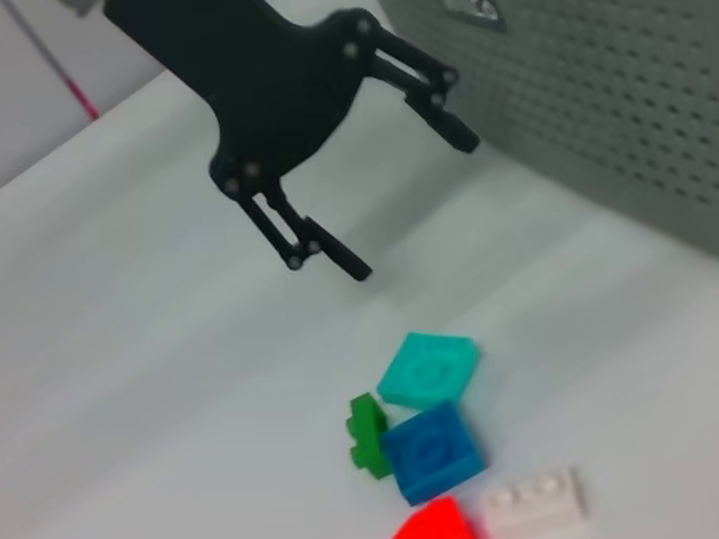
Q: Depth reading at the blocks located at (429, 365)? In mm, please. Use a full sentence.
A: The distance from the camera to the blocks located at (429, 365) is 400 millimetres.
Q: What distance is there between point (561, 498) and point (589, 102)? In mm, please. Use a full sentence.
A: Going straight from point (561, 498) to point (589, 102) covers 144 millimetres.
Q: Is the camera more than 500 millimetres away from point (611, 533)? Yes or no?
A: no
